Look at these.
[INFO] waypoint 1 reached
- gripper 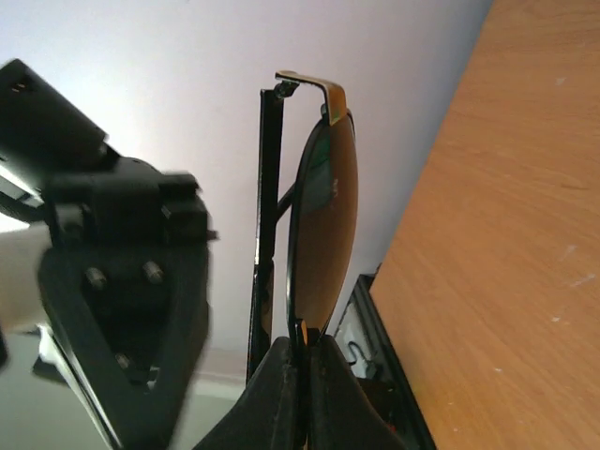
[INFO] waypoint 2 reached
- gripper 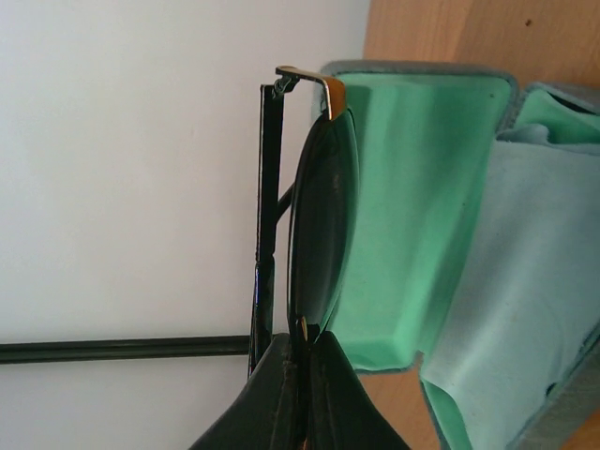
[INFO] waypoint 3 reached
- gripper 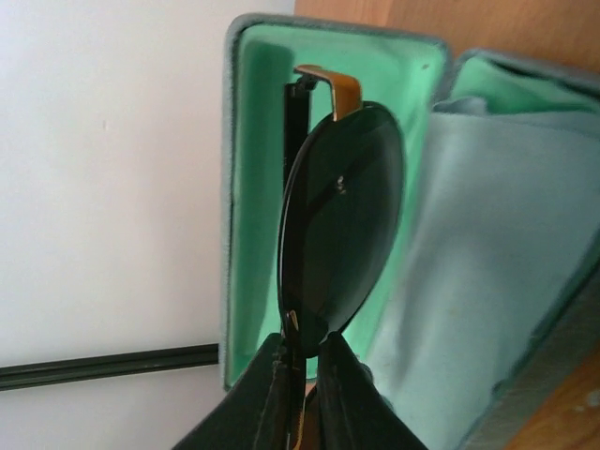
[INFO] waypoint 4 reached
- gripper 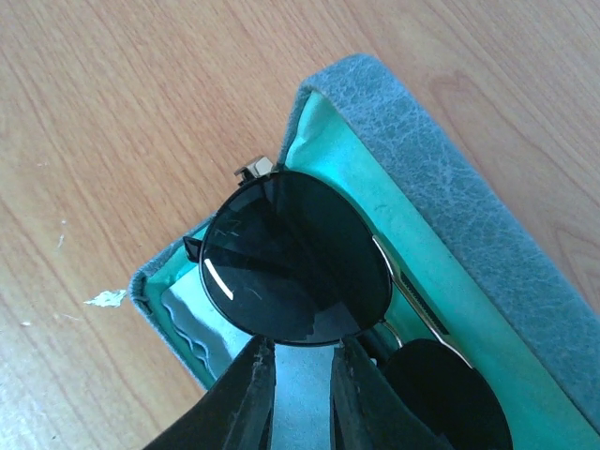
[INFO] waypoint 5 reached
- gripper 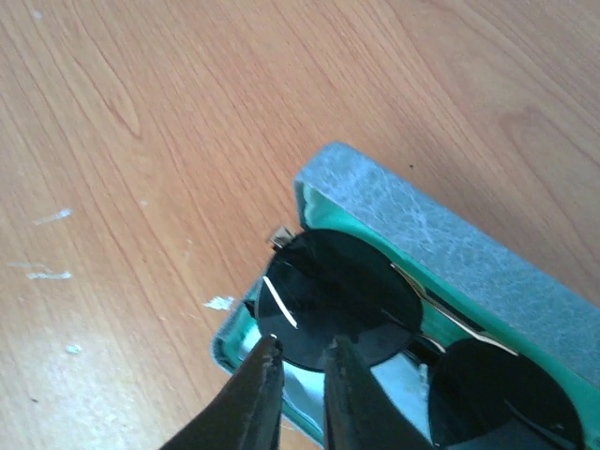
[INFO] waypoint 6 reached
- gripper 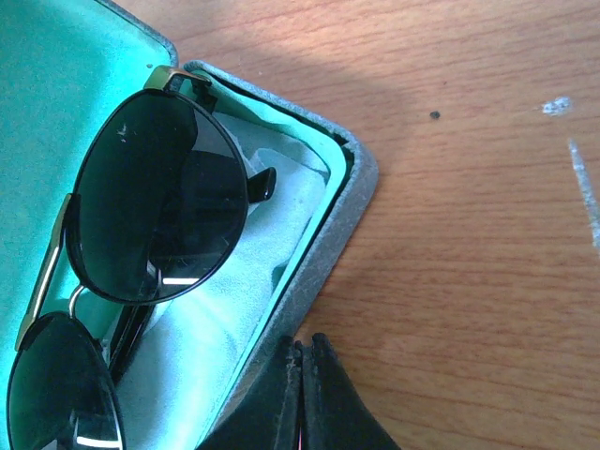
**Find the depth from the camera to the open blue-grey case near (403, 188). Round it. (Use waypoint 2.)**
Around 14 centimetres.

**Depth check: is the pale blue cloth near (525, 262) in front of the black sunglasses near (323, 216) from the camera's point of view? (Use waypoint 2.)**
No.

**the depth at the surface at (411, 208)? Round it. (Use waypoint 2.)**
Around 15 centimetres.

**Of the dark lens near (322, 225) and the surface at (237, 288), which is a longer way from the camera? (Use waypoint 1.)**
The surface at (237, 288).

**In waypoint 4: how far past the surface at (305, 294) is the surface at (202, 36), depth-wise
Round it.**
Around 5 centimetres.

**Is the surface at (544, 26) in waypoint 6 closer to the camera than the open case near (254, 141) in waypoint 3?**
Yes.

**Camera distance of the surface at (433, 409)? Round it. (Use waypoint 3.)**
Around 14 centimetres.

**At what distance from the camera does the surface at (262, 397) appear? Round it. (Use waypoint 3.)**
Around 6 centimetres.

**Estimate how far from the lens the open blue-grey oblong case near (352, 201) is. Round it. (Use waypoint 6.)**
Around 8 centimetres.

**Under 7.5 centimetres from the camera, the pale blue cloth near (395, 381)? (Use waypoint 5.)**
No.

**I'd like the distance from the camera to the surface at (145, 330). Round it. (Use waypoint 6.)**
Around 12 centimetres.

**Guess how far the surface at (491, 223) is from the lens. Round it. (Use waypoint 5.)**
Around 18 centimetres.

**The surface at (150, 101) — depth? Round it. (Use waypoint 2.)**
Around 43 centimetres.

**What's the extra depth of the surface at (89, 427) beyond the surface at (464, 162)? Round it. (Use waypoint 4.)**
Around 5 centimetres.

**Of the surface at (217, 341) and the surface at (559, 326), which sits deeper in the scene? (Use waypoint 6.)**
The surface at (217, 341).

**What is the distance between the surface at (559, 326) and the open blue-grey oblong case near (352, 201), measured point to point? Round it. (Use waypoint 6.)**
Around 5 centimetres.

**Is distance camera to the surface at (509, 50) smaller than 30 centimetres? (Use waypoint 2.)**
Yes.

